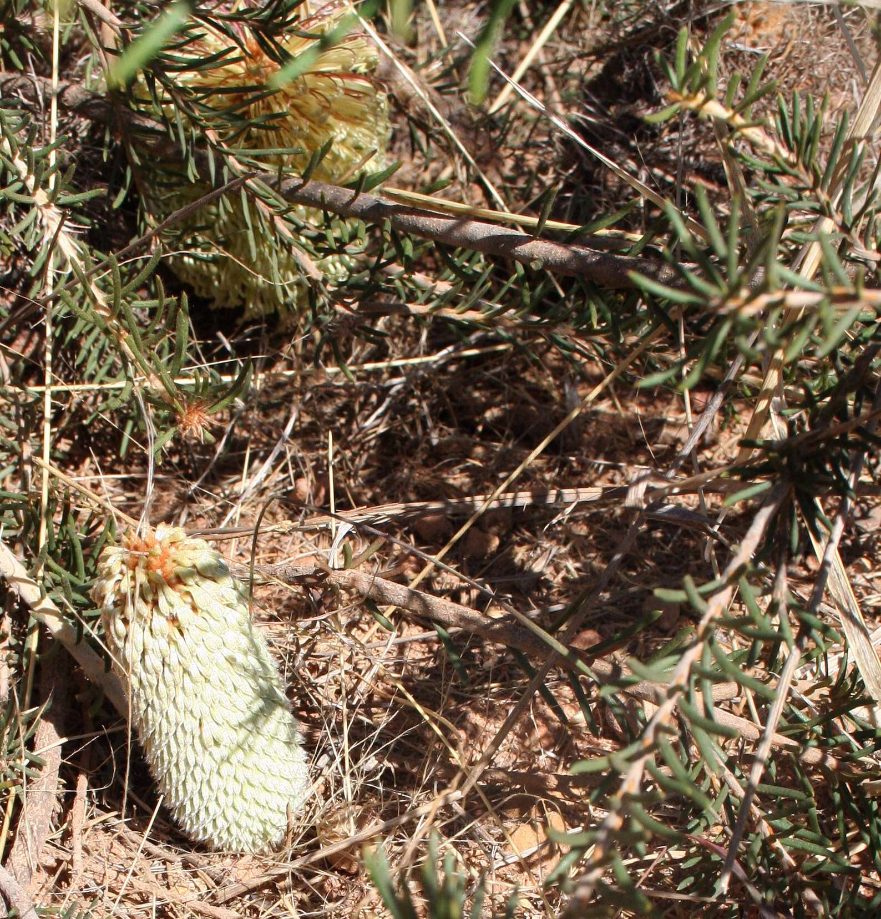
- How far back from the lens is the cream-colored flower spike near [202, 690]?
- 40cm
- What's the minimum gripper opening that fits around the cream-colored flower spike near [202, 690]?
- 5cm
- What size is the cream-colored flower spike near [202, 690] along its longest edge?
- 11cm
